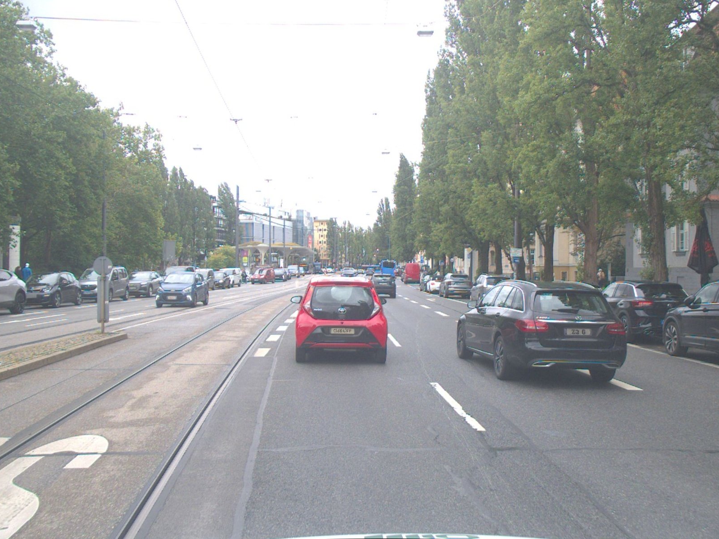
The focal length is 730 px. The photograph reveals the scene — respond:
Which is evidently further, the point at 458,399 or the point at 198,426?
the point at 458,399

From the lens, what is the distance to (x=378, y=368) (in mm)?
12025

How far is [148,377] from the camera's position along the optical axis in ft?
34.8

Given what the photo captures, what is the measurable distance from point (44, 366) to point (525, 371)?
292 inches

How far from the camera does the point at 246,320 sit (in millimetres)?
23320

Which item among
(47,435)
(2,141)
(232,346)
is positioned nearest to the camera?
(47,435)

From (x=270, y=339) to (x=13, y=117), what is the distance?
34.6 meters

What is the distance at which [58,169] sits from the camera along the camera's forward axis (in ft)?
157

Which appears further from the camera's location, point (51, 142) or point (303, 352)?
point (51, 142)

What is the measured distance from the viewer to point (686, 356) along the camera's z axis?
15.1 meters

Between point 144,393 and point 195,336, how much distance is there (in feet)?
27.9

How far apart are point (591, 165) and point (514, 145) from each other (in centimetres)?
1631

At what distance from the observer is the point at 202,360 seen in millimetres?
12746

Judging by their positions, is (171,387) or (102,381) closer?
(171,387)

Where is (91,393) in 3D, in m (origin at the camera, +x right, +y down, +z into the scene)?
(-3.37, 1.49, 9.27)

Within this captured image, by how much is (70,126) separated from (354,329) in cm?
4584

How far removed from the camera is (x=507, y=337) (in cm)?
1084

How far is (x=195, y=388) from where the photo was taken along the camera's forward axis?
31.9ft

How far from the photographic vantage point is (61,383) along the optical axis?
393 inches

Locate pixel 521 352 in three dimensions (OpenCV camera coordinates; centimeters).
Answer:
(226, 110, 1002)

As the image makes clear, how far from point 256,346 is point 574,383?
7.11 meters

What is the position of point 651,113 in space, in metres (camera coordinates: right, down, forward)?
(9.55, -4.85, 23.40)

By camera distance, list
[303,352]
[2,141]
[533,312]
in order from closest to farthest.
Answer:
[533,312] < [303,352] < [2,141]
